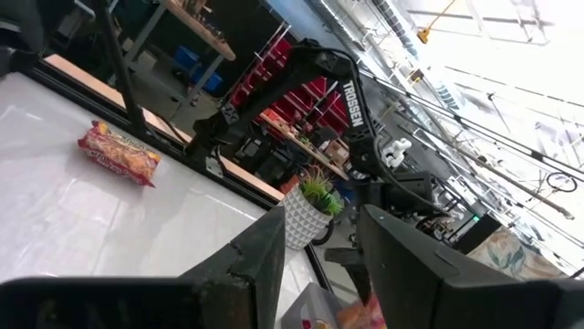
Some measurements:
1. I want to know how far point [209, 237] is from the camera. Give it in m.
0.552 m from the camera.
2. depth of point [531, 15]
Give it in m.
I'd estimate 2.985 m.
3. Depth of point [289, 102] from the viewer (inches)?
About 178.6 in from the camera.
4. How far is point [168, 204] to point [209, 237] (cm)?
Best guess: 9.6 cm.
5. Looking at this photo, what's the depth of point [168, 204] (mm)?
Around 538 mm.
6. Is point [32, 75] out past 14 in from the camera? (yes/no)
yes
